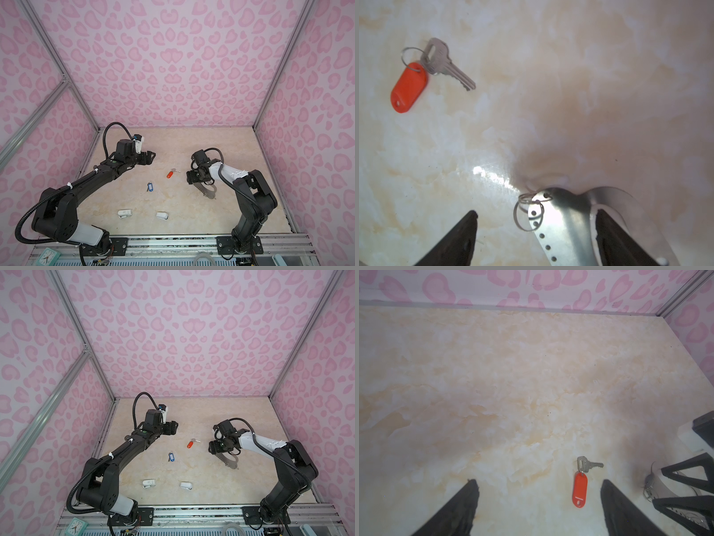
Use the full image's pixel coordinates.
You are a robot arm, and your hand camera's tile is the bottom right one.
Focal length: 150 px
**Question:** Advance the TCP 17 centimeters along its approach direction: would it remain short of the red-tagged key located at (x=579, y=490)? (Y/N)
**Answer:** N

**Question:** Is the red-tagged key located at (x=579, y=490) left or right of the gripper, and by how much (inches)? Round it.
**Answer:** Right 3 inches

